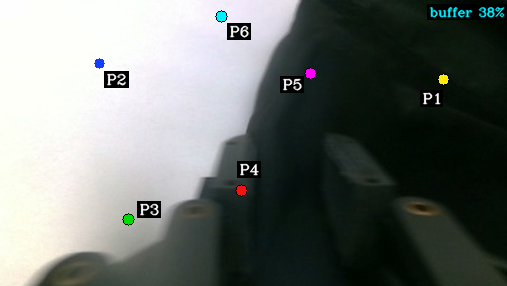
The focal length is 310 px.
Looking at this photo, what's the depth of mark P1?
177 millimeters.
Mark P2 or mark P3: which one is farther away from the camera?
Mark P2.
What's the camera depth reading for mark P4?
73 millimeters.
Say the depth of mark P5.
157 millimeters.
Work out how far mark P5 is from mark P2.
98 millimeters.
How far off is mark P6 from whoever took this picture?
155 millimeters.
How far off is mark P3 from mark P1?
180 millimeters.
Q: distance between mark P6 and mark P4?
112 millimeters.
